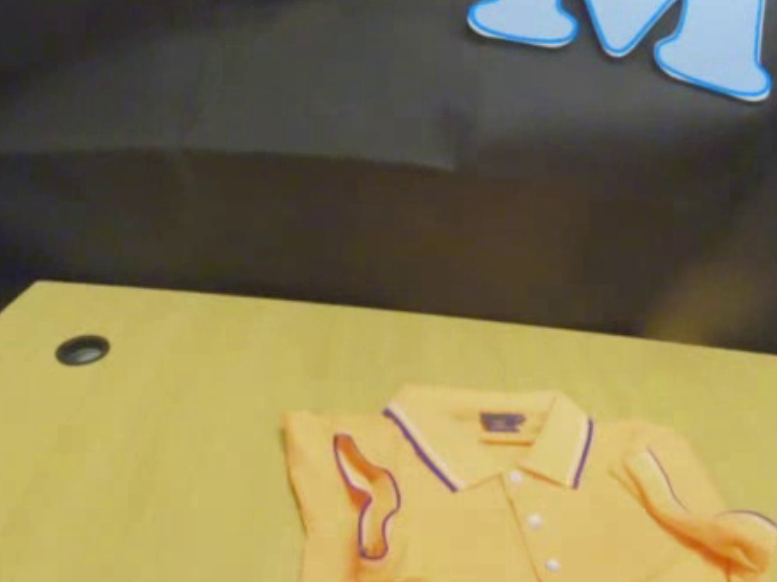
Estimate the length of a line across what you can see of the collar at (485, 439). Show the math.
Actual size ≈ 15.8 cm
Opposite edges: (407, 436), (591, 445)
Apparent size = sqrt((591 - 407)^2 + (445 - 436)^2) = 184 px
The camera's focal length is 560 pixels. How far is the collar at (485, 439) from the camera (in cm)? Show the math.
Distance = focal length * actual size / apparent size = 560 * 15.8 / 184 = 48.1 cm
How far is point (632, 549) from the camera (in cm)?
37.1
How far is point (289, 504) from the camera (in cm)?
37.4
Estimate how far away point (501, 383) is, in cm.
56.7
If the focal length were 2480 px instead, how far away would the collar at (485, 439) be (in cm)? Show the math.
Distance = focal length * actual size / apparent size = 2480 * 15.8 / 184 = 213.0 cm
